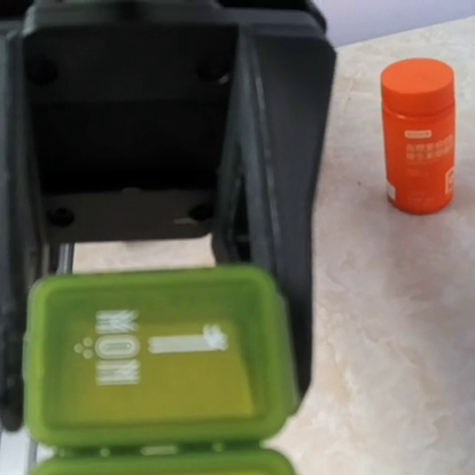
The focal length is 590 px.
**Question:** What's the real length of the lid at (146, 358), longest dimension?
A. 1.6in
B. 0.9in
**Answer:** A.

**Question:** What distance separates the lid at (146, 358) from the camera?
A. 6.7in
B. 3.4in
**Answer:** B.

**Question:** How wide is the lid at (146, 358), for grasping purposes?
**Answer:** 1.0in

